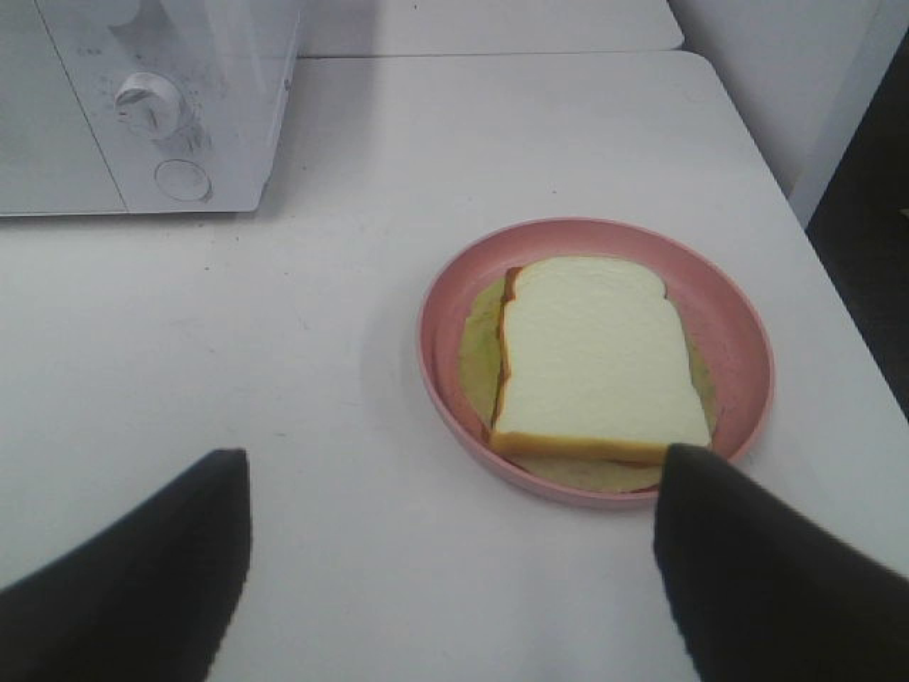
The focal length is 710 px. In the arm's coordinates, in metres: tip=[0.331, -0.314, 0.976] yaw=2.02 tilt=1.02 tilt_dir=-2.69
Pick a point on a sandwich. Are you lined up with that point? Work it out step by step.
Sandwich: at (598, 355)
Where the gripper would land if it went straight down: below the picture
Error right in the picture ~ 0.083 m
Error up in the picture ~ 0.166 m
Picture right, in the arm's axes = (cos(yaw), sin(yaw)) = (cos(2.02), sin(2.02)) = (-0.434, 0.901)
Picture up, in the arm's axes = (-sin(yaw), cos(yaw)) = (-0.901, -0.434)
Move = error right * picture right + error up * picture up = 0.083 * (-0.434, 0.901) + 0.166 * (-0.901, -0.434) = (-0.186, 0.003) m
Goal = tip + move = (0.331, -0.314) + (-0.186, 0.003) = (0.145, -0.311) m
Length of the move = sqrt((-0.186)**2 + 0.003**2) = 0.186 m
Lined up (within 0.02 m)? 0.186 >= 0.02, so no
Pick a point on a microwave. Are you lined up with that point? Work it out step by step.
Microwave: at (85, 115)
Where the gripper would land if it went straight down: below the picture
Error right in the picture ~ -0.228 m
Error up in the picture ~ 0.328 m
Picture right, in the arm's axes = (cos(yaw), sin(yaw)) = (cos(2.02), sin(2.02)) = (-0.434, 0.901)
Picture up, in the arm's axes = (-sin(yaw), cos(yaw)) = (-0.901, -0.434)
Move = error right * picture right + error up * picture up = -0.228 * (-0.434, 0.901) + 0.328 * (-0.901, -0.434) = (-0.197, -0.348) m
Goal = tip + move = (0.331, -0.314) + (-0.197, -0.348) = (0.134, -0.662) m
Length of the move = sqrt((-0.197)**2 + (-0.348)**2) = 0.400 m
Lined up (within 0.02 m)? 0.400 >= 0.02, so no
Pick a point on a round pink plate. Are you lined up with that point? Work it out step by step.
Round pink plate: at (742, 328)
Where the gripper would land if it went straight down: below the picture
Error right in the picture ~ 0.183 m
Error up in the picture ~ 0.208 m
Picture right, in the arm's axes = (cos(yaw), sin(yaw)) = (cos(2.02), sin(2.02)) = (-0.434, 0.901)
Picture up, in the arm's axes = (-sin(yaw), cos(yaw)) = (-0.901, -0.434)
Move = error right * picture right + error up * picture up = 0.183 * (-0.434, 0.901) + 0.208 * (-0.901, -0.434) = (-0.267, 0.075) m
Goal = tip + move = (0.331, -0.314) + (-0.267, 0.075) = (0.064, -0.239) m
Length of the move = sqrt((-0.267)**2 + 0.075**2) = 0.277 m
Lined up (within 0.02 m)? 0.277 >= 0.02, so no
